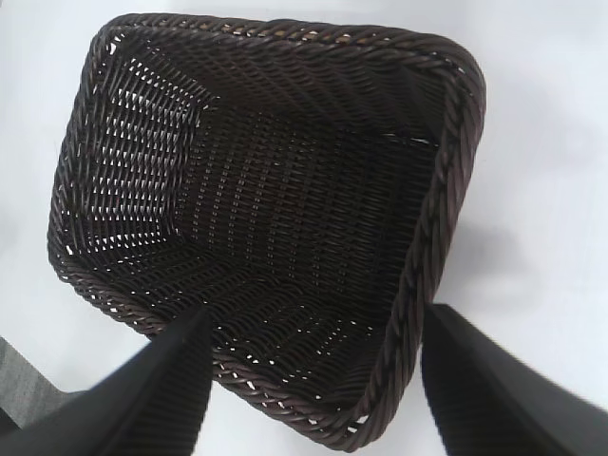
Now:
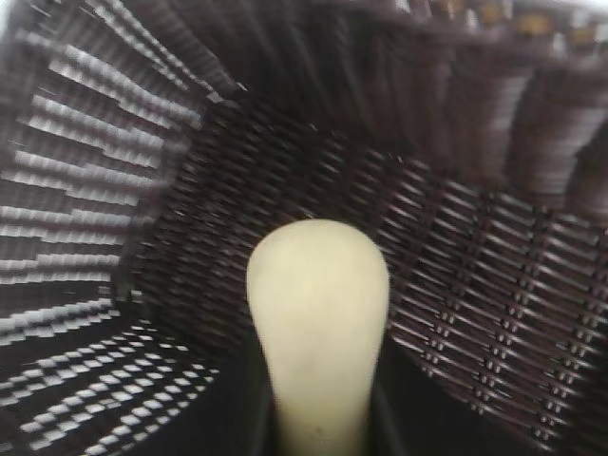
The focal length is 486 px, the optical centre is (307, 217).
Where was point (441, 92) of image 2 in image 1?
[273, 72]
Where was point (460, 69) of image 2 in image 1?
[265, 59]
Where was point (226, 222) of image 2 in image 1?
[217, 177]
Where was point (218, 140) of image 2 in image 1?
[209, 132]
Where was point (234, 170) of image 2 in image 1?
[219, 147]
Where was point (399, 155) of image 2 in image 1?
[300, 117]
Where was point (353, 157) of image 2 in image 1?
[278, 124]
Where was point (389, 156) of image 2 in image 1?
[296, 119]
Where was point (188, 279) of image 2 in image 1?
[201, 213]
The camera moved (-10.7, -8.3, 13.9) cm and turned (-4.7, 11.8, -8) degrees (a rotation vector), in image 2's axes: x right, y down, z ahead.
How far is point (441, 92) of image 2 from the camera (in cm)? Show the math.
In image 1: (273, 72)
Lens distortion: small
Without the rotation = (273, 72) rotated by (4.7, -11.8, 8) degrees = (192, 11)
Shift in x = 192 - 441 = -249 px
Pixels from centre = 192 - 307 = -115 px
Depth = (focal length × move right - pixels from centre × move ahead) / shift = (486 × (-10.7) - (-115) × 13.9) / (-249) = (-5200.2 - (-1598.5)) / (-249) = -3601.7 / (-249) = 14.5 cm
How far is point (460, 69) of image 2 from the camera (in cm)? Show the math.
In image 1: (265, 59)
Lens distortion: small
Without the rotation = (265, 59) rotated by (4.7, -11.8, 8) degrees = (185, -5)
Shift in x = 185 - 460 = -275 px
Pixels from centre = 185 - 307 = -122 px
Depth = (focal length × move right - pixels from centre × move ahead) / shift = (486 × (-10.7) - (-122) × 13.9) / (-275) = (-5200.2 - (-1695.8)) / (-275) = -3504.4 / (-275) = 12.7 cm
